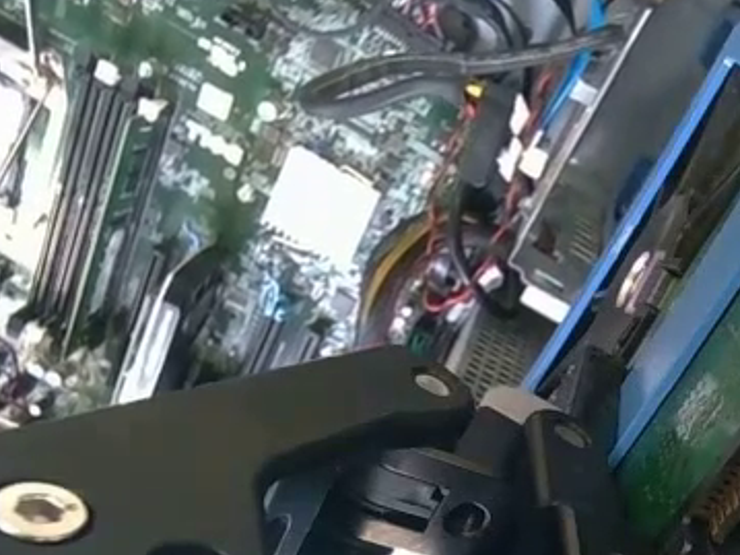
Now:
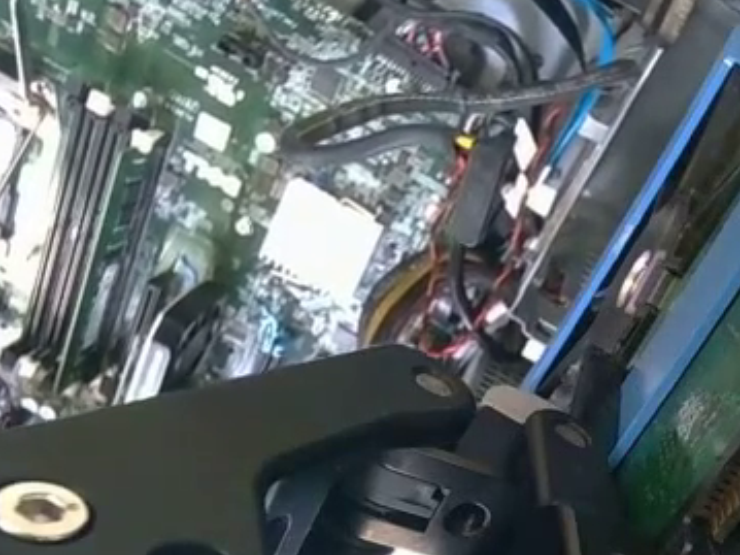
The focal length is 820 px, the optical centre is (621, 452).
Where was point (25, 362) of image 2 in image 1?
[32, 328]
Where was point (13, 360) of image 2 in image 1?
[20, 326]
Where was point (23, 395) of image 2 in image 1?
[30, 361]
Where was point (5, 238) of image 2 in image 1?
[12, 206]
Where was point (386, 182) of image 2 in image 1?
[383, 150]
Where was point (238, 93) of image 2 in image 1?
[239, 64]
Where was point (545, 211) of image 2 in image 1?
[537, 174]
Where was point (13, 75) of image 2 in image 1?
[23, 45]
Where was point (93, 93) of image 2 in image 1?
[101, 63]
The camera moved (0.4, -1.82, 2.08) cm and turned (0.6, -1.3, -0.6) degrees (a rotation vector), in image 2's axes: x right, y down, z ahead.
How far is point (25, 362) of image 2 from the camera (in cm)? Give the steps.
In image 1: (32, 328)
Lens distortion: too large to triangulate
Depth ~ 40.3 cm
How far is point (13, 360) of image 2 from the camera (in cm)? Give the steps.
In image 1: (20, 326)
Lens distortion: too large to triangulate
Depth ~ 40.5 cm
